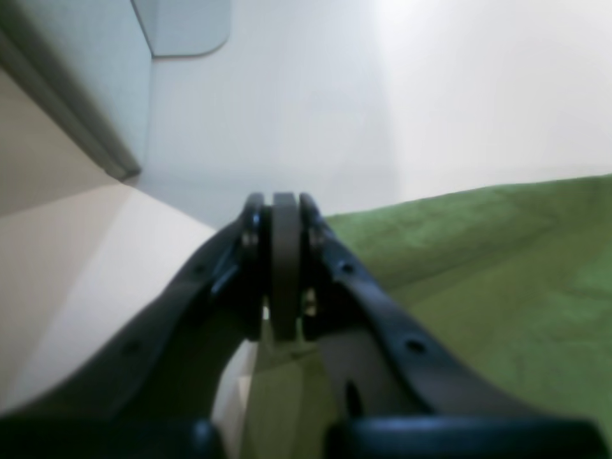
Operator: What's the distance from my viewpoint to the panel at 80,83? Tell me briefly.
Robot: Looks like 15 cm.
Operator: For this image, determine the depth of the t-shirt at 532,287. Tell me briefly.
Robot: Somewhere near 22 cm.
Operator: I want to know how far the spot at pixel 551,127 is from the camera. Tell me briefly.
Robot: The camera is 26 cm from the spot at pixel 551,127.
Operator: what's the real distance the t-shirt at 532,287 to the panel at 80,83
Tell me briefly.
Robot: That's roughly 27 cm.
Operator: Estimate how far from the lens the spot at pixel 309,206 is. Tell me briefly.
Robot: Roughly 11 cm.
